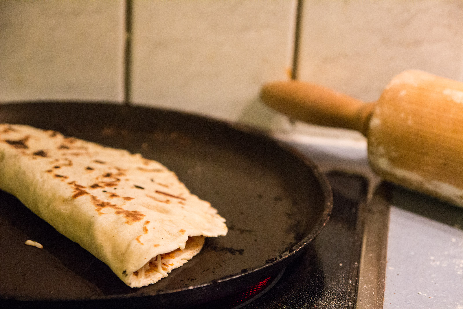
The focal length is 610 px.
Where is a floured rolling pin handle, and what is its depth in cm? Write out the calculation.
Location: (317, 105)
Edges: (262, 90), (370, 117)
Apparent size = √((370 − 262)² + (117 − 90)²) = 111 px
Real size ≈ 10.0 cm
Depth = focal length × real size / apparent size = 610 × 10.0 / 111 = 55.0 cm
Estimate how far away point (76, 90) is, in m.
0.653
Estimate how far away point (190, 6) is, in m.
0.621
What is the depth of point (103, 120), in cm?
59.3
